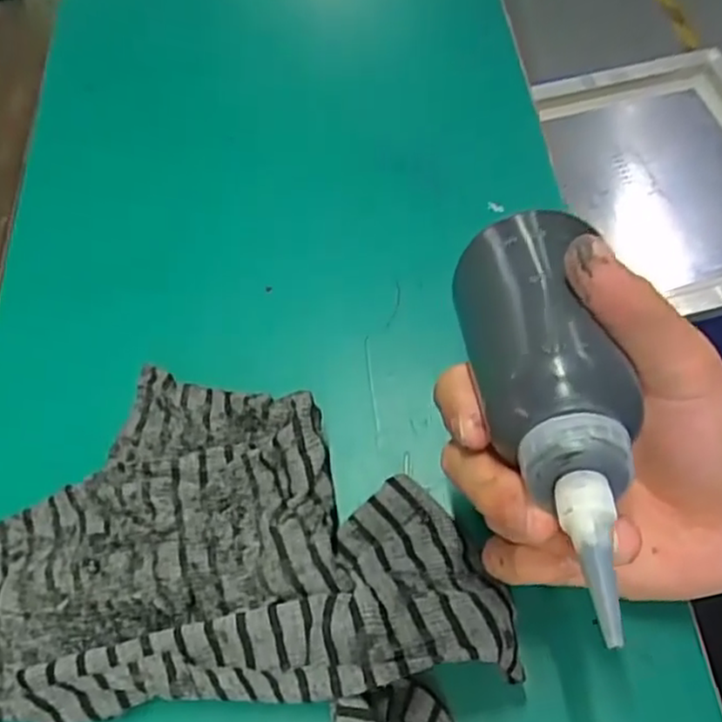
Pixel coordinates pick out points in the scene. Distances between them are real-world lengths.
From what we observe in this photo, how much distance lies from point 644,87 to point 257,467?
2.984 ft

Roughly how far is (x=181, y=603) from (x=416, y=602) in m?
0.096

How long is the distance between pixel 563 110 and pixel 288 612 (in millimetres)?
872

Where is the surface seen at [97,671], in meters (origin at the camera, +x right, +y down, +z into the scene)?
(-0.090, 0.106, 0.238)

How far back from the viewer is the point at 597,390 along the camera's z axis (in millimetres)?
195

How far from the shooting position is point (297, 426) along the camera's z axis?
27.7cm

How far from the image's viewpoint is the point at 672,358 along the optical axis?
0.699 ft

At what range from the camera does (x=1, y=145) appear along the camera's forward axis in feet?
1.479

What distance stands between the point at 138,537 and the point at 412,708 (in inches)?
4.98

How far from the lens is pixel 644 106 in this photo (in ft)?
3.150

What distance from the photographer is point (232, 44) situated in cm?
113.4

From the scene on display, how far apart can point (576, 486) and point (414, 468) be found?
0.441ft

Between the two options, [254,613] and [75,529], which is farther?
[75,529]

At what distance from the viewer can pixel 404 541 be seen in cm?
26.4

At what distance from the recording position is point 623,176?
884mm

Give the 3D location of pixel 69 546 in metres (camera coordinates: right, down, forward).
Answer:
(-0.118, 0.076, 0.287)

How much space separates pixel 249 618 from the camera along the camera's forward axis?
244mm

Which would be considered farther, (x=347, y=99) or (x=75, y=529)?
(x=347, y=99)

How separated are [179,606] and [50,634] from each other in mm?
51

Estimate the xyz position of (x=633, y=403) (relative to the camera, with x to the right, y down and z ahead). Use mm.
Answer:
(79, 13, 198)

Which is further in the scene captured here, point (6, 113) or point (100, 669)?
point (6, 113)

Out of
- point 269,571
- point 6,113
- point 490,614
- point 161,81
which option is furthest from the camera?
point 161,81

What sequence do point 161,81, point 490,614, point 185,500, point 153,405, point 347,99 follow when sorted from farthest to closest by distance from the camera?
point 347,99, point 161,81, point 153,405, point 185,500, point 490,614
